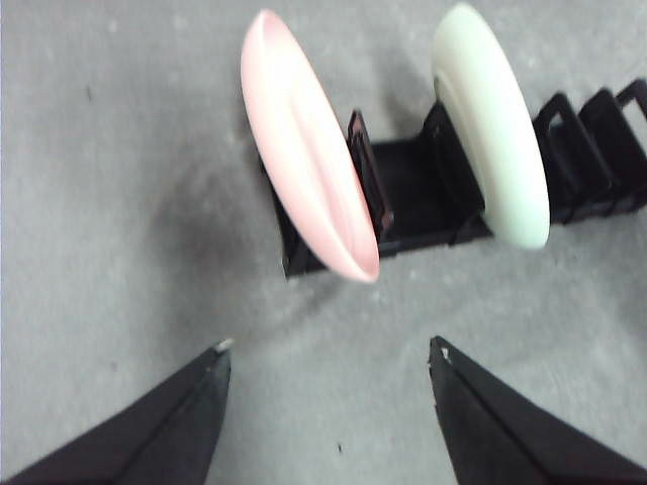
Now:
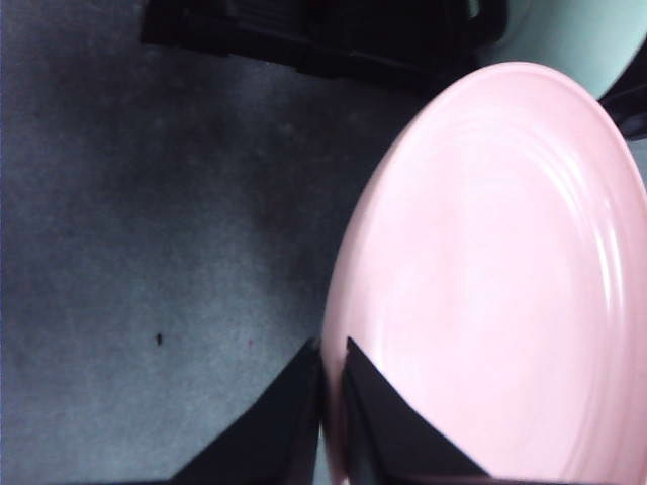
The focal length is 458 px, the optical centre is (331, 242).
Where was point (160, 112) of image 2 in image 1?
[305, 312]
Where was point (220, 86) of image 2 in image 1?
[332, 286]
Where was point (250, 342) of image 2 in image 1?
[392, 437]
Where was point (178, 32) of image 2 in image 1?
[305, 268]
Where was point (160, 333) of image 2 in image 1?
[339, 443]
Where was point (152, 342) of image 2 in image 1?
[336, 449]
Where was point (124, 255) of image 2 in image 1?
[308, 400]
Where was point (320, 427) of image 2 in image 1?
on the gripper
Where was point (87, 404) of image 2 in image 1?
out of view
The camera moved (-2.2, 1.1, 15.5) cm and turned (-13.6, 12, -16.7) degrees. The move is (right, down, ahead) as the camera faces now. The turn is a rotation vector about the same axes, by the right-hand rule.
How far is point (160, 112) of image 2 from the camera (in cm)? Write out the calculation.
Match in image 1: (305, 312)
Lens distortion: small
With the camera's turn undone = (305, 312) rotated by (13.6, -12, 16.7) degrees = (204, 179)
Disparity in y = 179 - 112 = 67 px
Pixels from centre = 179 - 242 = -63 px
Depth = (focal length * move down - pixels from centre * move ahead) / disparity = (458 * 1.1 - (-63) * 15.5) / 67 = (503.8 - (-976.5)) / 67 = 1480.3 / 67 = 22.1 cm
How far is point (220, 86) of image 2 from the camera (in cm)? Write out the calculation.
Match in image 1: (332, 286)
Lens distortion: small
With the camera's turn undone = (332, 286) rotated by (13.6, -12, 16.7) degrees = (238, 162)
Disparity in y = 162 - 86 = 76 px
Pixels from centre = 162 - 242 = -80 px
Depth = (focal length * move down - pixels from centre * move ahead) / disparity = (458 * 1.1 - (-80) * 15.5) / 76 = (503.8 - (-1240)) / 76 = 1743.8 / 76 = 22.9 cm
